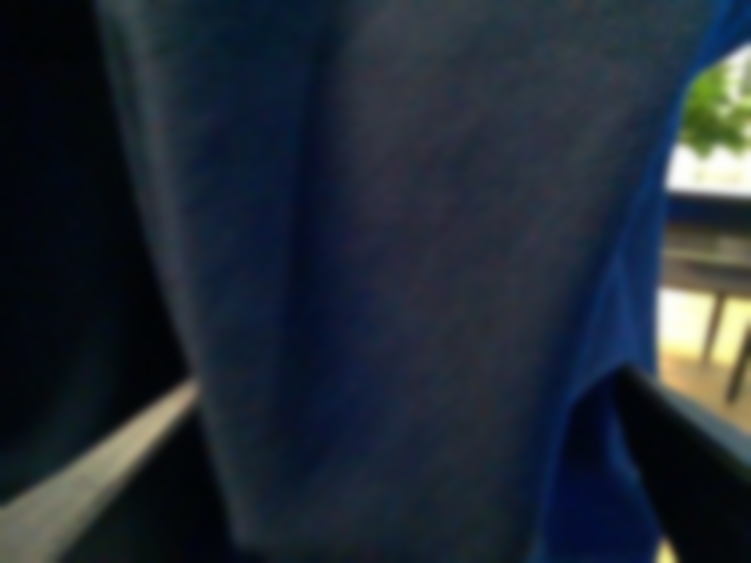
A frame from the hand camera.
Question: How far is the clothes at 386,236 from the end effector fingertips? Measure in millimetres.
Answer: about 43 mm

